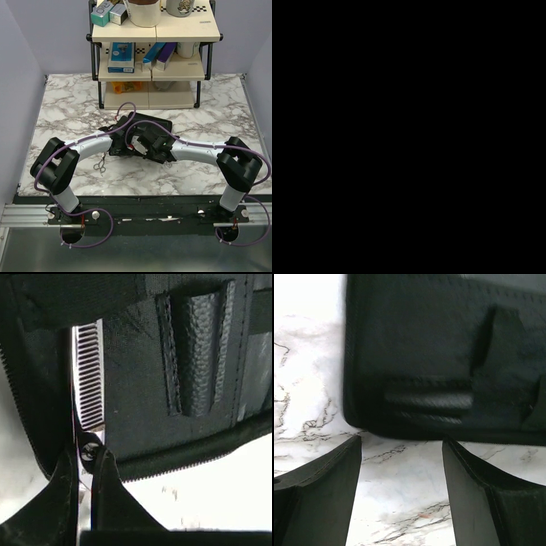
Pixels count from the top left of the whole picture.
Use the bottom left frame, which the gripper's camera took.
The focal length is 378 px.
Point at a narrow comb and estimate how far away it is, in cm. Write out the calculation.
Position in the image: (88, 380)
Endpoints: (73, 375), (103, 374)
Apparent span = √((103 - 73)² + (375 - 374)²) = 30 px
Physical span ≈ 1.1 cm
Distance = focal length · physical span / apparent span = 378 · 1.1 / 30 = 13.9 cm
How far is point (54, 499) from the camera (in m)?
0.096
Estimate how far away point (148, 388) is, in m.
0.147
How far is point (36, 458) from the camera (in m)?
0.153
